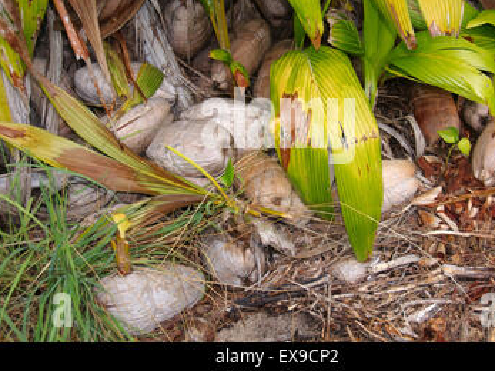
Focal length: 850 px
How wide does the green palm leaf at [325, 134] measure in meters?
Probably around 0.24 metres.
I need the width of the coconut husk at [150, 296]. Give it in meters.
Roughly 0.13 metres.
I want to know how far the green palm leaf at [325, 134] is from the coconut husk at [150, 296]. Give it in meters.
Roughly 0.55 metres in a straight line.
I'd like the real length of the coconut husk at [150, 296], please. Give it in meters.
It comes to about 0.24 metres.
